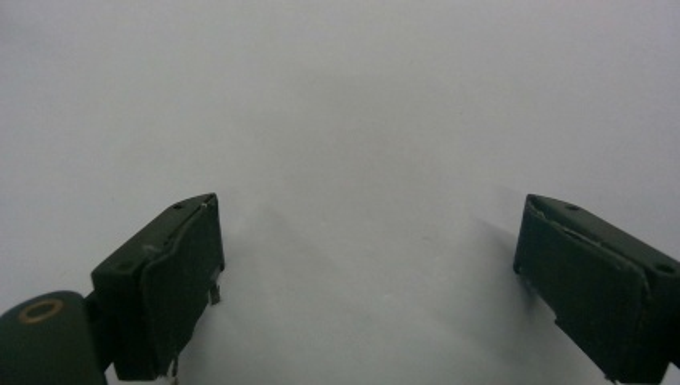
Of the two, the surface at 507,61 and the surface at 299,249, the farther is the surface at 507,61.
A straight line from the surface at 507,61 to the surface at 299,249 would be 11.7 centimeters long.
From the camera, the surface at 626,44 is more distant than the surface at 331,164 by 3.3 centimeters.
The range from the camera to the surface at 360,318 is 9.8 centimeters.
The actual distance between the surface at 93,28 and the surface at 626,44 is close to 23.4 centimeters.
